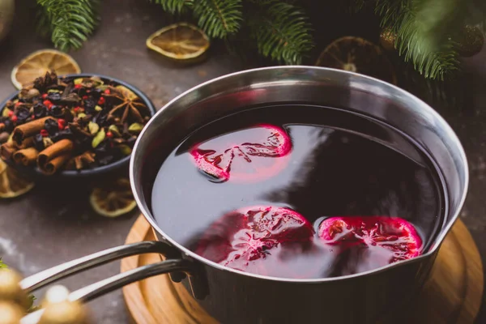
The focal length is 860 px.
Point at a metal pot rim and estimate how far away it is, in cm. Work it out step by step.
Position in the image: (321, 279)
Edge pixels: (130, 177), (467, 177)
Size in the image = 467 - 130 = 337 px
Real size: about 16.5 cm
Distance from the camera = focal length * real size / size in the image = 860 * 16.5 / 337 = 42.1 cm
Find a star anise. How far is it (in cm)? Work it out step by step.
Position in the image: (125, 104)
Edge pixels: (108, 87), (142, 120)
Size in the image = sqrt((142 - 108)^2 + (120 - 87)^2) = 47 px
Real size: about 3.3 cm
Distance from the camera = focal length * real size / size in the image = 860 * 3.3 / 47 = 60.4 cm
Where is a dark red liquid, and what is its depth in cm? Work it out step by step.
Position in the image: (300, 192)
Edge pixels: (154, 187), (443, 202)
Size in the image = sqrt((443 - 154)^2 + (202 - 187)^2) = 289 px
Real size: about 15.8 cm
Distance from the camera = focal length * real size / size in the image = 860 * 15.8 / 289 = 47.0 cm
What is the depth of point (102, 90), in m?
0.605
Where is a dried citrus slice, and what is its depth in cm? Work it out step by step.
Position in the image: (257, 240)
Edge pixels: (196, 247), (313, 234)
Size in the image = sqrt((313 - 196)^2 + (247 - 234)^2) = 118 px
Real size: about 6.1 cm
Distance from the camera = focal length * real size / size in the image = 860 * 6.1 / 118 = 44.5 cm
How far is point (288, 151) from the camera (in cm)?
49.2
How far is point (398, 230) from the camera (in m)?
0.451
